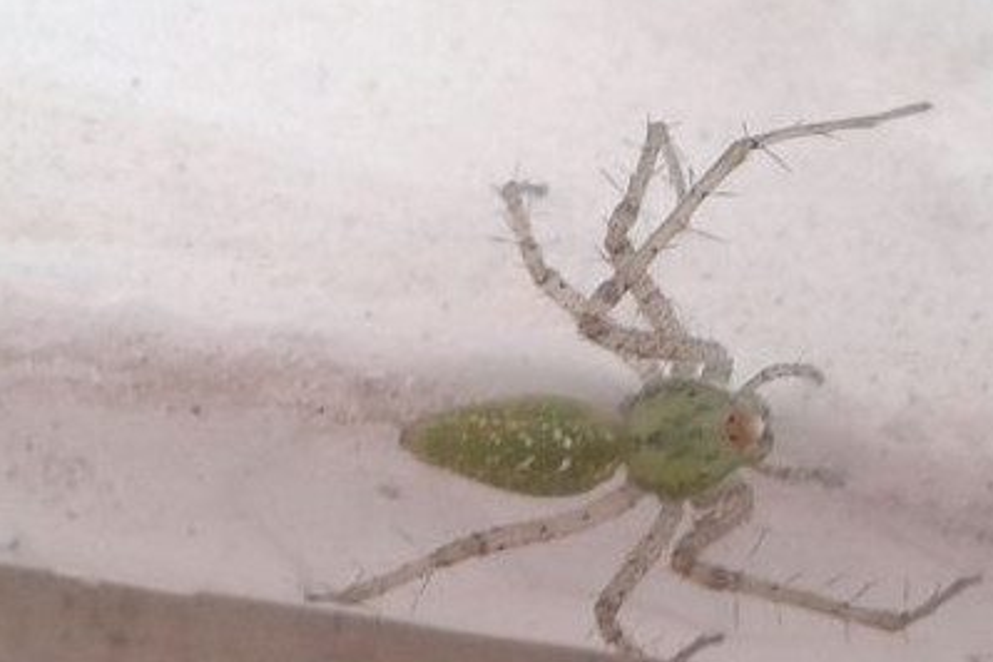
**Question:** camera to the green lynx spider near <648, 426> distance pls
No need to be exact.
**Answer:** From the lens, the green lynx spider near <648, 426> is about 9 cm away.

